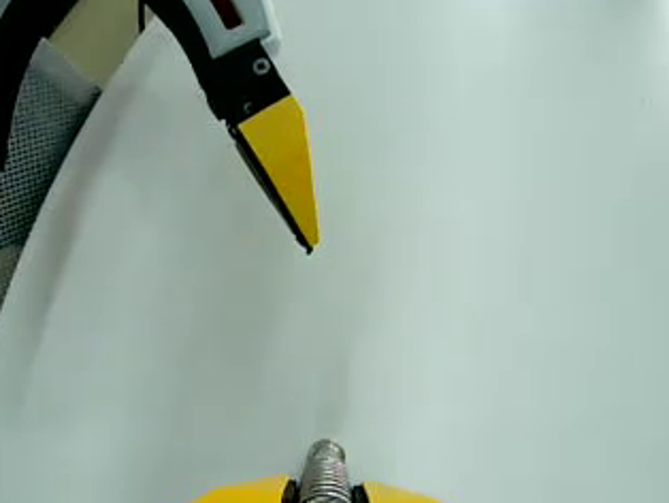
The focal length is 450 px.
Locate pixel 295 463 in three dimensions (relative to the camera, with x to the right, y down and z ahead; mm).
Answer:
(-17, 97, 191)

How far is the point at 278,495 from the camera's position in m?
0.09

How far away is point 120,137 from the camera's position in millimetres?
245

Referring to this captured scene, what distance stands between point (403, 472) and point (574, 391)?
0.320 feet

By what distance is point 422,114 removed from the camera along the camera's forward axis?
0.826 feet

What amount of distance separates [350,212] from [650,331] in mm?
188

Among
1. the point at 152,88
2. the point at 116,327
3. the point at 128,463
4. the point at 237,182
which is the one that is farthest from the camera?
the point at 152,88

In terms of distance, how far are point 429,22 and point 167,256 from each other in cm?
22.7

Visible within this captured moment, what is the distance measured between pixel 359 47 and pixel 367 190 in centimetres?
10.3

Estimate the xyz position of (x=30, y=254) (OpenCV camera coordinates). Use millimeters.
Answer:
(-175, 0, 220)

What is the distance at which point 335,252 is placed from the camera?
22.4 centimetres

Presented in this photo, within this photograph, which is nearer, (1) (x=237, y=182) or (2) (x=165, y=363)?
(2) (x=165, y=363)

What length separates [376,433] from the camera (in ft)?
0.65

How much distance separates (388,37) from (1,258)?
0.29 meters

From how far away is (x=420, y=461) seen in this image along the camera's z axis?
0.632 ft

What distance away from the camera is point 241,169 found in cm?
23.8

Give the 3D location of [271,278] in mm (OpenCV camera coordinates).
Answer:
(-31, 13, 219)

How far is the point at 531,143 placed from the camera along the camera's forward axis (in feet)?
0.81

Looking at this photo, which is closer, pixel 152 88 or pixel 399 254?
pixel 399 254

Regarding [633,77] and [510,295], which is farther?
[633,77]

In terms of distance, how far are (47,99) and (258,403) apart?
0.23 meters

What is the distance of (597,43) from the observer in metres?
0.28

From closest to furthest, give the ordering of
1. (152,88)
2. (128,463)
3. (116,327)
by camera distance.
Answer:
(128,463)
(116,327)
(152,88)
